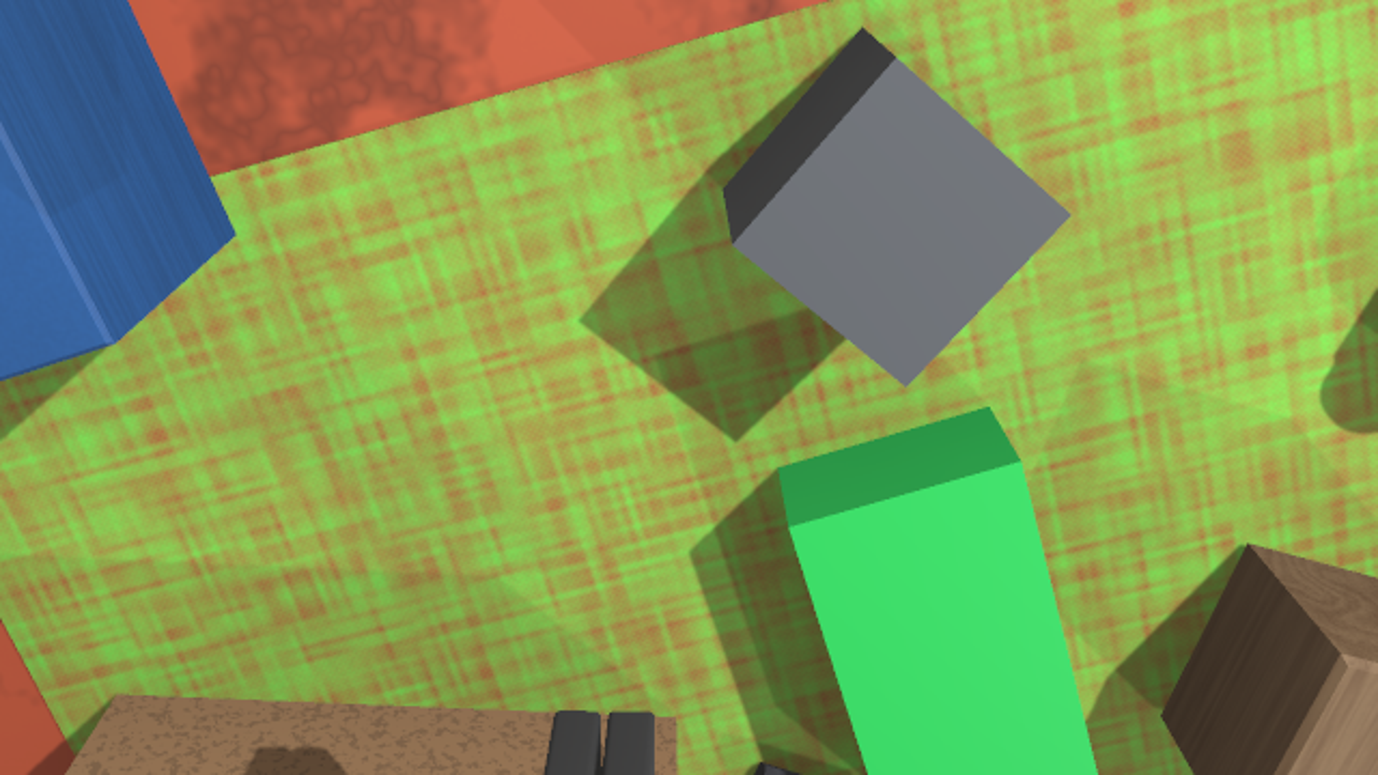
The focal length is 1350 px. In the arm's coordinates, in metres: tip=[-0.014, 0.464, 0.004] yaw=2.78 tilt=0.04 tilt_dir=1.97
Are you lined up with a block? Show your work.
Block: at (937, 603)
Spot straight below the gripper: (626, 441)
Gap right in the image ≈ 0.052 m
Gap up in the image ≈ -0.019 m
Image right, in the arm's axes = (cos(yaw), sin(yaw)) = (cos(2.78), sin(2.78)) = (-0.935, 0.354)
Image up, in the arm's axes = (-sin(yaw), cos(yaw)) = (-0.354, -0.935)
Move = gap right · image right + gap up · image up = 0.052 · (-0.935, 0.354) + (-0.019) · (-0.354, -0.935) = (-0.042, 0.036) m
New position = tip + move = (-0.014, 0.464) + (-0.042, 0.036) = (-0.056, 0.500) m
Distance to move = √((-0.042)² + 0.036²) = 0.055 m
Lined up (within 0.02 m)? 0.055 ≥ 0.02, so no
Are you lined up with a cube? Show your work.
Cube: at (886, 209)
Spot straight below the gripper: (626, 441)
Gap right in the image ≈ 0.038 m
Gap up in the image ≈ 0.051 m
Image right, in the arm's axes = (cos(yaw), sin(yaw)) = (cos(2.78), sin(2.78)) = (-0.935, 0.354)
Image up, in the arm's axes = (-sin(yaw), cos(yaw)) = (-0.354, -0.935)
Move = gap right · image right + gap up · image up = 0.038 · (-0.935, 0.354) + 0.051 · (-0.354, -0.935) = (-0.054, -0.034) m
New position = tip + move = (-0.014, 0.464) + (-0.054, -0.034) = (-0.068, 0.430) m
Distance to move = √((-0.054)² + (-0.034)²) = 0.064 m
Lined up (within 0.02 m)? 0.064 ≥ 0.02, so no
